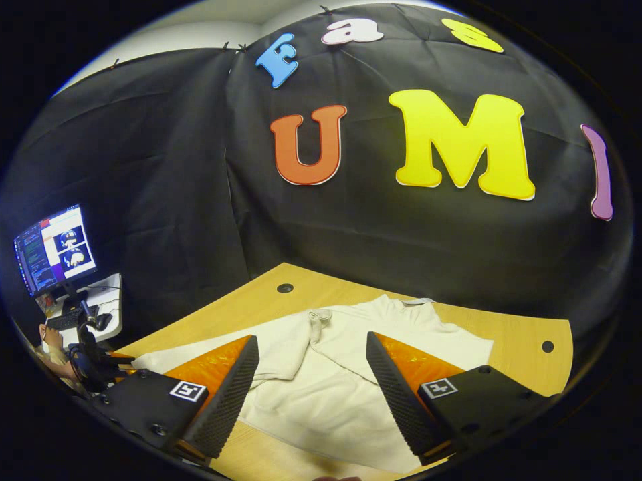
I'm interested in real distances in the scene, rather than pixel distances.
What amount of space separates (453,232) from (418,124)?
32.8cm

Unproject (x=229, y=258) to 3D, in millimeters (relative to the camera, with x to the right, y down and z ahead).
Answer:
(-444, 99, 970)

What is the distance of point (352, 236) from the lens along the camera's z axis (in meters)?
0.666

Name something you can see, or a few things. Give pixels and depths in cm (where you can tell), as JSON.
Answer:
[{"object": "sweatshirt", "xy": [338, 387], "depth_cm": 30.3}, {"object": "table", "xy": [513, 333]}, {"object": "lit monitor", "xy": [55, 251]}]

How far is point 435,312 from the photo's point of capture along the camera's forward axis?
1.568ft

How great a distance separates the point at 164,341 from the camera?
16.65 inches

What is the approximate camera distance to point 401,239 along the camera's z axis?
57.6cm

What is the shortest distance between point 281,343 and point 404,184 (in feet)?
1.761

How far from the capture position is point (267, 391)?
299 mm

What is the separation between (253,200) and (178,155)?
43.4 centimetres

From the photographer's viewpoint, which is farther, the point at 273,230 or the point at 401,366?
the point at 273,230

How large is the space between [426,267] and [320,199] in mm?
406

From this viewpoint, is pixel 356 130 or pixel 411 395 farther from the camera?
pixel 356 130

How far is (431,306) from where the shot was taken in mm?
506

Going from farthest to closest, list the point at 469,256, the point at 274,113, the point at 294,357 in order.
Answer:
the point at 274,113 → the point at 469,256 → the point at 294,357

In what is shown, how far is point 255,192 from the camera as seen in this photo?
86.5cm

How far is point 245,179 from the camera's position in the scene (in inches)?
33.91

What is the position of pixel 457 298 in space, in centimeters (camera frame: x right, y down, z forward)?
(40.1, 18.8, 51.9)
